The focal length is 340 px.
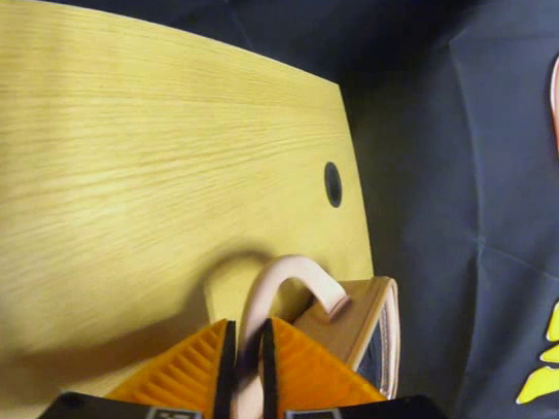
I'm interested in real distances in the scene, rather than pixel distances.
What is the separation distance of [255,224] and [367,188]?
0.305 metres

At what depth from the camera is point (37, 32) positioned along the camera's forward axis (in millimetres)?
86

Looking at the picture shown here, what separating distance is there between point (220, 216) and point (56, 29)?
0.142 metres

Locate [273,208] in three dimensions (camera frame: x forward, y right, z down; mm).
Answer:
(244, -4, -1)

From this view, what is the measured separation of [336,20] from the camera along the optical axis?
0.412 metres

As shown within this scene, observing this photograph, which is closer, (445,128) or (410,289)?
(445,128)

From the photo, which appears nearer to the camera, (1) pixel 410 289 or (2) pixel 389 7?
(2) pixel 389 7

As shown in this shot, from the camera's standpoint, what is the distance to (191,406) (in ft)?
0.249

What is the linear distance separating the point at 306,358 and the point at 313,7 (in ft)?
1.683

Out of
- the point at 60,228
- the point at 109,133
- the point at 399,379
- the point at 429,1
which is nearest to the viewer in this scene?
the point at 60,228

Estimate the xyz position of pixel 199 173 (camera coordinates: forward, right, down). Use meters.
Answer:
(0.174, -0.044, -0.022)

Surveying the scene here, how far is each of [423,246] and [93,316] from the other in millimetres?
463

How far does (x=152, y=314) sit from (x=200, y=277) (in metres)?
0.038

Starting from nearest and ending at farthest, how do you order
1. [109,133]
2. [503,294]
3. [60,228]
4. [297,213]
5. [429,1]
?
[60,228] < [109,133] < [297,213] < [429,1] < [503,294]

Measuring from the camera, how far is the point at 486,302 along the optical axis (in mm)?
438

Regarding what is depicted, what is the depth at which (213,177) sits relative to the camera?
18.5 centimetres

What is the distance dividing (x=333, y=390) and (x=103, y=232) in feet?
0.349

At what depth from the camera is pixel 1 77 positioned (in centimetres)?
7.7

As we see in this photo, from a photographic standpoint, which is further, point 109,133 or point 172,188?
point 172,188

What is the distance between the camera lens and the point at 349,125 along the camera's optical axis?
1.534 feet

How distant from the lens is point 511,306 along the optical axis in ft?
1.374

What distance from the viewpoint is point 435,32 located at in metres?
0.364

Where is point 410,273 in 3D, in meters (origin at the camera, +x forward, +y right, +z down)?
(0.489, 0.208, 0.118)
